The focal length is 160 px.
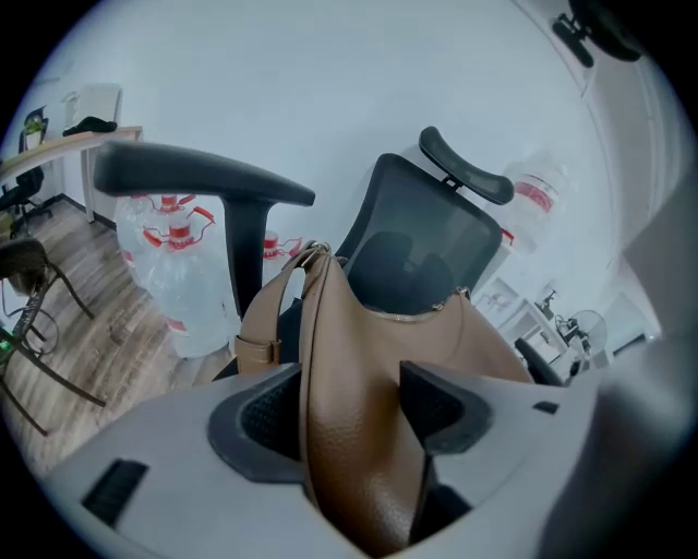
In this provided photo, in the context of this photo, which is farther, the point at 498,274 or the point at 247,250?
the point at 498,274

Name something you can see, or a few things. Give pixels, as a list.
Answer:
- leather bag (359, 427)

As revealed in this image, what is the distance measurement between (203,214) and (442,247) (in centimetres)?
73.8

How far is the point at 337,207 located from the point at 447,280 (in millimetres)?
452

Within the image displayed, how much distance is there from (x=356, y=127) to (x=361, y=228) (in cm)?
36.5

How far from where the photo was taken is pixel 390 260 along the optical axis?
18.66 inches

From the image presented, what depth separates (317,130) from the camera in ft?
1.426

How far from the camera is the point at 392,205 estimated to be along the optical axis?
48.5 centimetres

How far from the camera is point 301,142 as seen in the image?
17.82 inches

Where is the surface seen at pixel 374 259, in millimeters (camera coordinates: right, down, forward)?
(68, -61, 473)

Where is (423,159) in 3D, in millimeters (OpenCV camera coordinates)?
(263, -438, 492)

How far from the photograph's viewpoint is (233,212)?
5.42 inches

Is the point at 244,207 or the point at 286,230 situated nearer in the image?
the point at 244,207

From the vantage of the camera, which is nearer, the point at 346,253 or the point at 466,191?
the point at 346,253

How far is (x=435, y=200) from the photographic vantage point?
1.615 feet

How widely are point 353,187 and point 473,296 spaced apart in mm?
606

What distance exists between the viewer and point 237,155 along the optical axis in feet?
1.464

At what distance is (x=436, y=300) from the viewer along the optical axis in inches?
18.63
